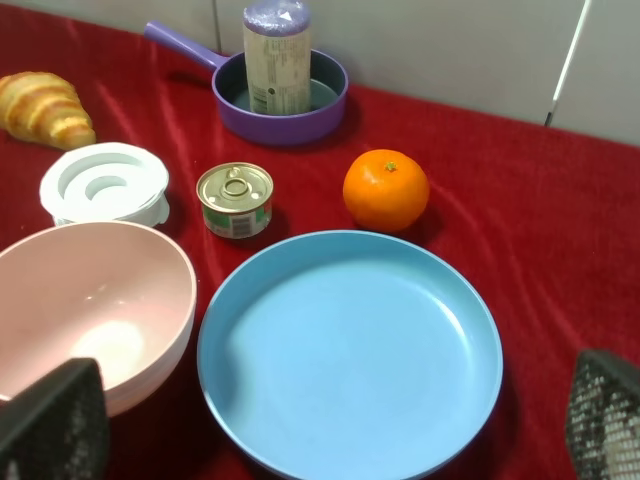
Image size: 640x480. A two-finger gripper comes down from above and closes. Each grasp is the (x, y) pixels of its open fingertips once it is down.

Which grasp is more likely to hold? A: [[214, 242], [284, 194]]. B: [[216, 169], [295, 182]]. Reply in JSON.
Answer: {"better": "A", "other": "misses"}

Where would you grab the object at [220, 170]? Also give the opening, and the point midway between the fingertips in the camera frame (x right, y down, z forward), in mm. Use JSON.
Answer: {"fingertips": [[186, 212], [285, 205]], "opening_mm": 88, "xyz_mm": [-76, -29, 544]}

